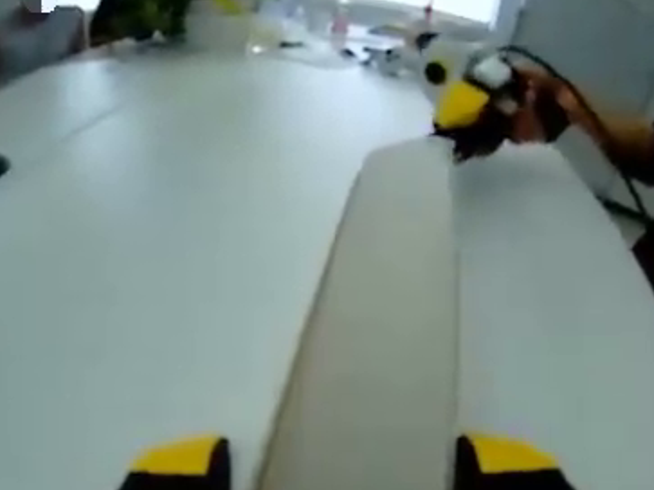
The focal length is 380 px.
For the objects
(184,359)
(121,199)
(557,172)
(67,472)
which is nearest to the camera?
(67,472)

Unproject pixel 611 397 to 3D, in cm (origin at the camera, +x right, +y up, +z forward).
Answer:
(14.5, -7.5, 14.0)

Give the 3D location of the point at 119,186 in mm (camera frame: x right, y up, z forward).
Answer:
(-154, 46, 249)

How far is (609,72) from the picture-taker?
164.3 centimetres

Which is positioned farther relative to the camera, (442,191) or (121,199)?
(121,199)

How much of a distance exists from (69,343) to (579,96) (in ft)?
1.433

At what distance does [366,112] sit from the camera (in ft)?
1.413

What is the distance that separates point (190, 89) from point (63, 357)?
430mm

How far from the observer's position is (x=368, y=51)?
0.711m

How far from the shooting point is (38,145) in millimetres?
314

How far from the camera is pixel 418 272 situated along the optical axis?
140mm

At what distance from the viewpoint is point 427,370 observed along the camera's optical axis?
0.352ft

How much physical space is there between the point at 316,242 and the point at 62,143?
31.1 centimetres

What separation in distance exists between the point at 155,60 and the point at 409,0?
6.207 ft

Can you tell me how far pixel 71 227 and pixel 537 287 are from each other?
29.8 centimetres

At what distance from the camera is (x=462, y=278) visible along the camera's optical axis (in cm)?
20.2

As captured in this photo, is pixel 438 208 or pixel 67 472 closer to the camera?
pixel 67 472

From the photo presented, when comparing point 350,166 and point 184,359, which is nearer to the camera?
point 184,359

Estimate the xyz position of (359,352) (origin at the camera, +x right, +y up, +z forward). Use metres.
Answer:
(0.010, -0.034, 0.115)

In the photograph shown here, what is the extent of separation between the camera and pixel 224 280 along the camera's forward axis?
7.23 inches

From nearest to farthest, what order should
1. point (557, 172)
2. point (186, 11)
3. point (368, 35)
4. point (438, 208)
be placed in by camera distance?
1. point (438, 208)
2. point (557, 172)
3. point (186, 11)
4. point (368, 35)

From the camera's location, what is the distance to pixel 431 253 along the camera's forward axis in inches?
5.80

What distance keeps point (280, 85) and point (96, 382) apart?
0.466m
